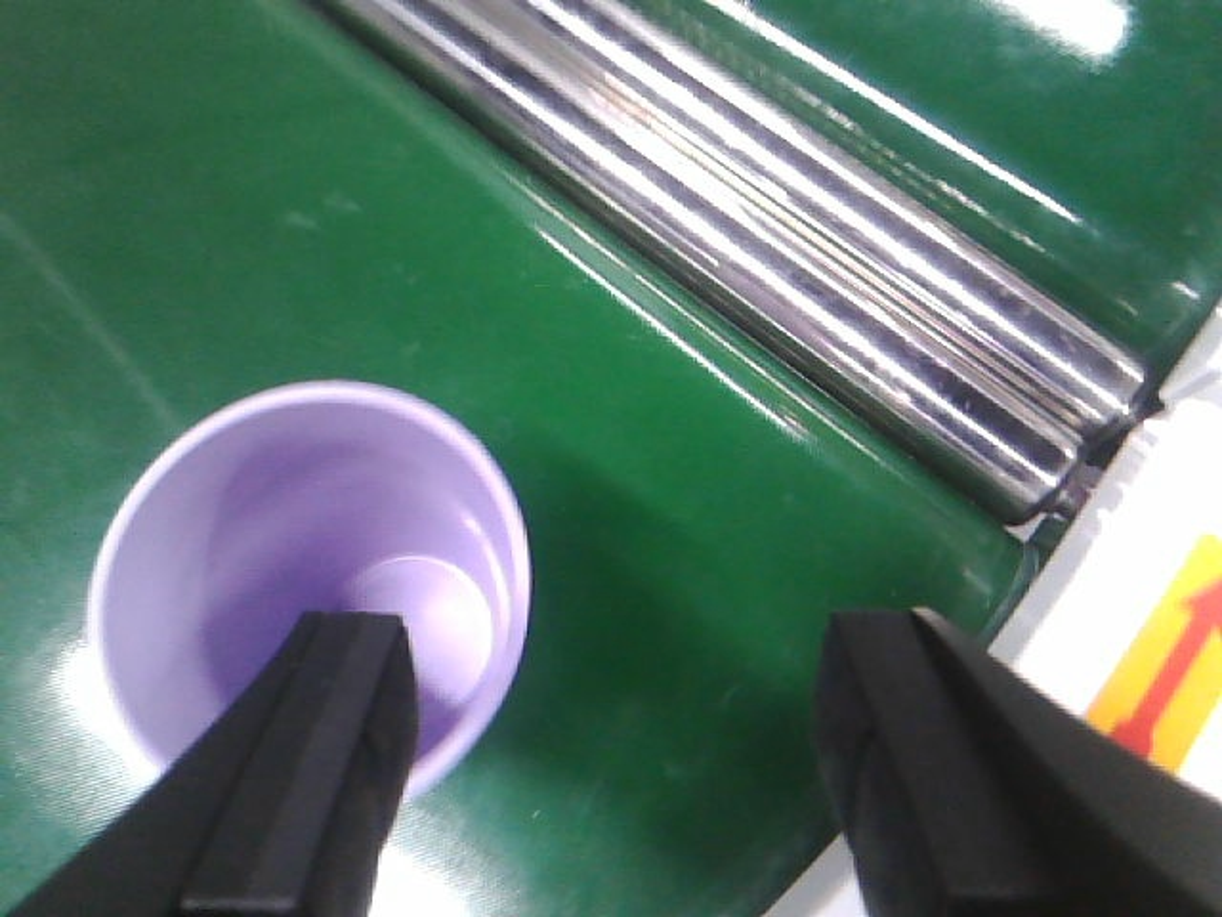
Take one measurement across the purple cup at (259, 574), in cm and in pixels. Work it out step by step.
Actual size ≈ 7.7 cm
Opposite edges: (97, 556), (528, 605)
Apparent size = √((528 − 97)² + (605 − 556)²) = 434 px
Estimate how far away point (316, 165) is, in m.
0.312
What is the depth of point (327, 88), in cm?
32.2
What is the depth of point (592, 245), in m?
0.309
